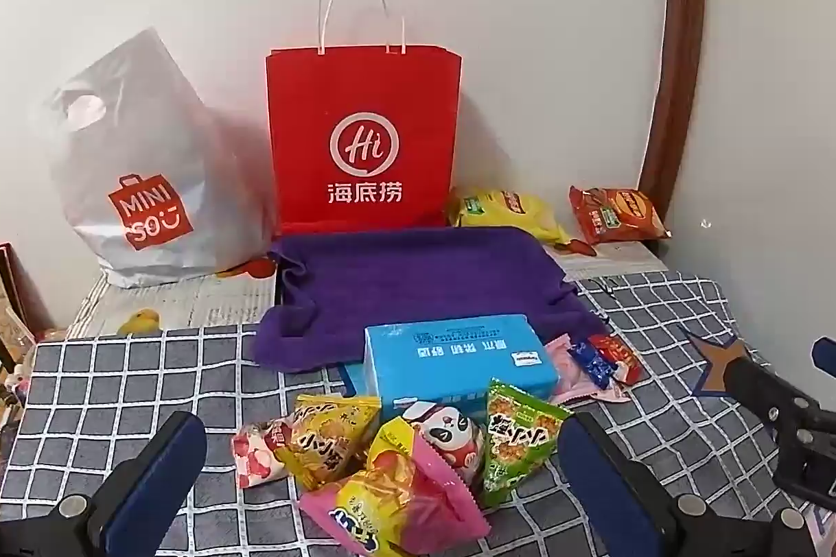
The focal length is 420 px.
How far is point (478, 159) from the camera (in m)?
0.65
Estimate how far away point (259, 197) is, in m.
0.55
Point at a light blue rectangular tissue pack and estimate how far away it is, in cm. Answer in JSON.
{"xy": [442, 361], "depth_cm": 33.7}
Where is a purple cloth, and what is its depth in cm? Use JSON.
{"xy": [339, 284], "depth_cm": 51.1}
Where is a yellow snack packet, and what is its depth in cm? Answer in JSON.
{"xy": [331, 426], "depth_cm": 28.2}
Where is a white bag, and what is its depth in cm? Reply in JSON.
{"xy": [144, 169], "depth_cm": 40.6}
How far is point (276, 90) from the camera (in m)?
0.43
